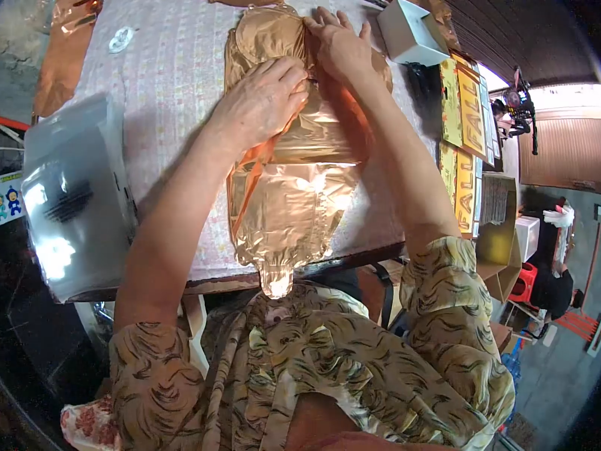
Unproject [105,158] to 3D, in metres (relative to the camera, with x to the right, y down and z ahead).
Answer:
(-0.260, -0.093, 0.219)

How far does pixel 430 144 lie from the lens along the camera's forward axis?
35.7 centimetres

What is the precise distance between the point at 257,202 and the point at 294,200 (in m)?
0.050

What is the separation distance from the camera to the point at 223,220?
28.8cm

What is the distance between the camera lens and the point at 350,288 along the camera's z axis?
1.675ft

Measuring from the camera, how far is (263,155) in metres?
0.283

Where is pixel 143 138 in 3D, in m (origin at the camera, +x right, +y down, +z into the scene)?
(-0.206, -0.118, 0.241)

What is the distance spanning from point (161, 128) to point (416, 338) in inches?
16.45

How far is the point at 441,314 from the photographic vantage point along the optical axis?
0.209 meters

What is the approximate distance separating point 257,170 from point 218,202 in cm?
6.5

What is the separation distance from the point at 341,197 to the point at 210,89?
24.1 cm

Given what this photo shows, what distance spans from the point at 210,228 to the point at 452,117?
439mm

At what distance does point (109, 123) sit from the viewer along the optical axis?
216 mm

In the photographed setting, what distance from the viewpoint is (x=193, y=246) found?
24.2 centimetres

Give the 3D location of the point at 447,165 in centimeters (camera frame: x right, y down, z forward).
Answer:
(28.1, -11.1, 36.3)

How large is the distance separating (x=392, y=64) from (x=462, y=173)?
9.76 inches

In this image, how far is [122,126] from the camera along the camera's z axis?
0.733ft

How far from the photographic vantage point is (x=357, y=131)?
1.096 feet
